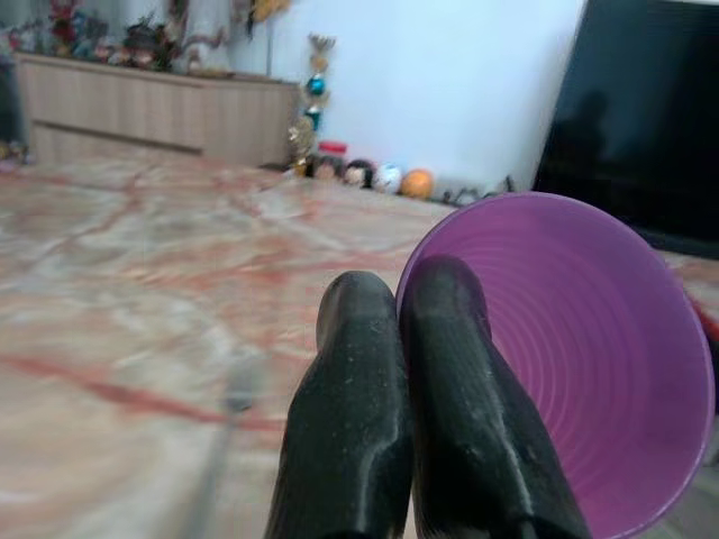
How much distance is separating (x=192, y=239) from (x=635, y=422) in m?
0.564

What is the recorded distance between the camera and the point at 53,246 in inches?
20.09

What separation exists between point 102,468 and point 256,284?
25.9cm

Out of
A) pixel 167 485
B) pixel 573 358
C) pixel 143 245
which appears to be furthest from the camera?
pixel 143 245

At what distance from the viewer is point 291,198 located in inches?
33.11

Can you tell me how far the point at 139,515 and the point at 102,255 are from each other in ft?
1.160

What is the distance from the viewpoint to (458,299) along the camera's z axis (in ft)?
0.271

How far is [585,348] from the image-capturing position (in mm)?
125

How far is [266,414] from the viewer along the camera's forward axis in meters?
0.314

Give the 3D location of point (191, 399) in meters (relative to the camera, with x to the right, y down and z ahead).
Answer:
(-0.121, 0.093, 0.317)

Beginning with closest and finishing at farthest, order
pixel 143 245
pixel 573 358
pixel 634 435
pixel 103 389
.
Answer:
1. pixel 634 435
2. pixel 573 358
3. pixel 103 389
4. pixel 143 245

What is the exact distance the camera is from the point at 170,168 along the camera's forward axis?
0.923 metres

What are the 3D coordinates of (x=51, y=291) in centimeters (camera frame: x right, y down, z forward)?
(-29.3, 2.3, 42.1)

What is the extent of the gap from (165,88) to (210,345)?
1.002m

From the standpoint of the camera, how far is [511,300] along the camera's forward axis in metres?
0.135

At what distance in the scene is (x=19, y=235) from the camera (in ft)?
1.730

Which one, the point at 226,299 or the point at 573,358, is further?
the point at 226,299

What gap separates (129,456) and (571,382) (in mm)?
256

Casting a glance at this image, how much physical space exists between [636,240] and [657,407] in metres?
0.040

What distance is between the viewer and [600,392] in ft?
0.389

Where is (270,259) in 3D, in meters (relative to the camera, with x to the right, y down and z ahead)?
(-0.115, -0.009, 0.562)

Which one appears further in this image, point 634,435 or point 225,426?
point 225,426
